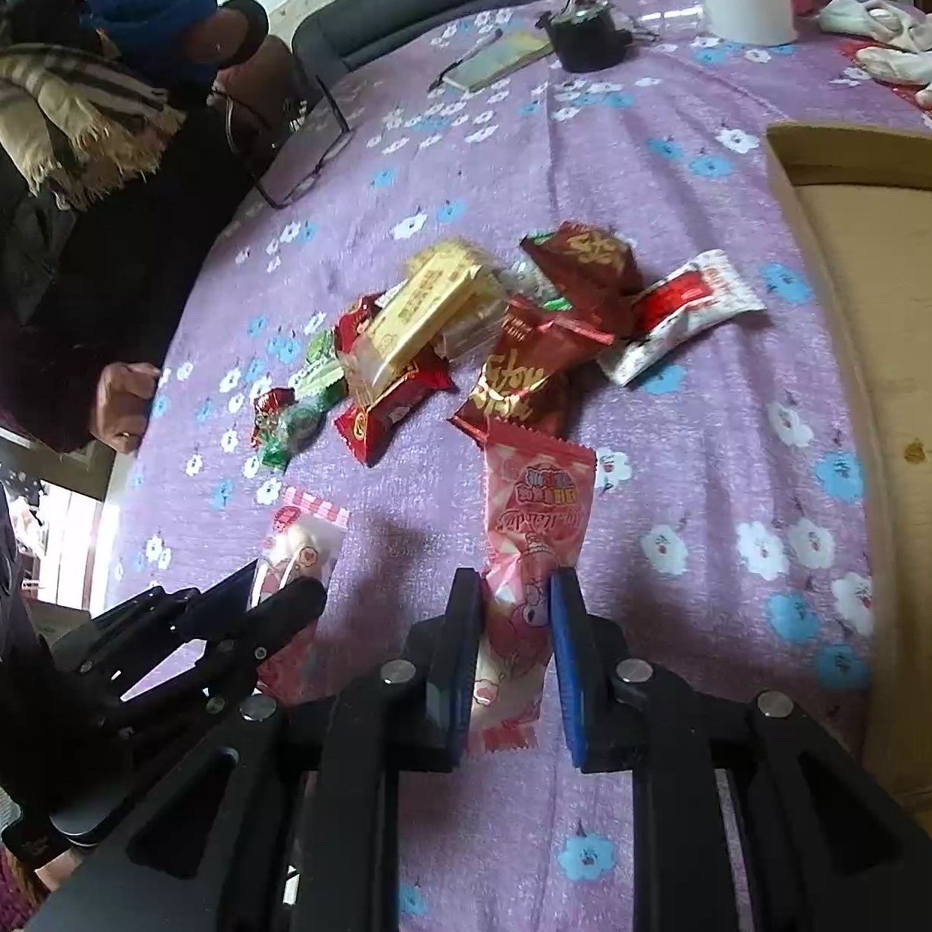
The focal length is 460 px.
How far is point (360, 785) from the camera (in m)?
0.051
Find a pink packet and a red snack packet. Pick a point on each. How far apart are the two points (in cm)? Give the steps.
Pink packet: at (303, 544), depth ~ 17.0 cm
Red snack packet: at (520, 384), depth ~ 18.1 cm
Offset in the image plane ~ 10.8 cm
Depth offset = 18.1 - 17.0 = 1.1 cm
Straight-line distance = sqrt(offset in the image plane**2 + depth offset**2) = sqrt(10.8**2 + 1.1**2) = 10.9 cm
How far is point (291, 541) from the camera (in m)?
0.170
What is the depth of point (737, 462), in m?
0.161
